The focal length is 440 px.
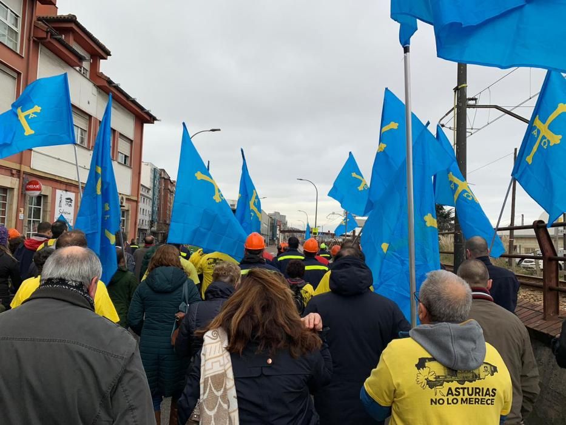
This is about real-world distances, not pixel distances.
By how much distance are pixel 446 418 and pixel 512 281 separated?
259 cm

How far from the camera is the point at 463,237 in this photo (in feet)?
24.5

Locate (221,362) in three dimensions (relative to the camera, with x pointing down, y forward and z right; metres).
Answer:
(0.77, 2.25, -0.32)

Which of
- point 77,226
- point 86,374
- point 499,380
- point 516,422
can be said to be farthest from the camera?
point 77,226

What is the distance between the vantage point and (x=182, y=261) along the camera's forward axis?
5691 mm

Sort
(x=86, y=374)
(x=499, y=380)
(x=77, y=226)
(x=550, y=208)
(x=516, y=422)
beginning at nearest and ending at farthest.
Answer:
(x=86, y=374) < (x=499, y=380) < (x=516, y=422) < (x=550, y=208) < (x=77, y=226)

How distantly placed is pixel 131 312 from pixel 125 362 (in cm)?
268

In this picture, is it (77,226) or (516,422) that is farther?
(77,226)

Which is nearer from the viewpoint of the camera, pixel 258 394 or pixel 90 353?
pixel 90 353

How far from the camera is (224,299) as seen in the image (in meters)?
3.49

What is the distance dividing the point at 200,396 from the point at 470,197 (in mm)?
5310

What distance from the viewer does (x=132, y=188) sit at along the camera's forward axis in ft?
86.9

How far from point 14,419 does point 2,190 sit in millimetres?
16891

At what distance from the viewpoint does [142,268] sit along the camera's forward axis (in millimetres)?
6887

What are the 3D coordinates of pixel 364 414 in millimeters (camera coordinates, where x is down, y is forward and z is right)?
(1441, 3117, 579)

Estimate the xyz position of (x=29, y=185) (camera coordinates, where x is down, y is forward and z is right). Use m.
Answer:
(-1.01, 16.36, -9.48)

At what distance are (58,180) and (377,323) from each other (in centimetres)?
1903

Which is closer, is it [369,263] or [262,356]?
[262,356]

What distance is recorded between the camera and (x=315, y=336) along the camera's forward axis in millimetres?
2443

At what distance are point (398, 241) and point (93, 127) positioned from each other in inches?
812

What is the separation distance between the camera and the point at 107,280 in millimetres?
5094

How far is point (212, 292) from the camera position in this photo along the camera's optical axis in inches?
139

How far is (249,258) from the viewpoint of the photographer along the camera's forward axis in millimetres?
5336
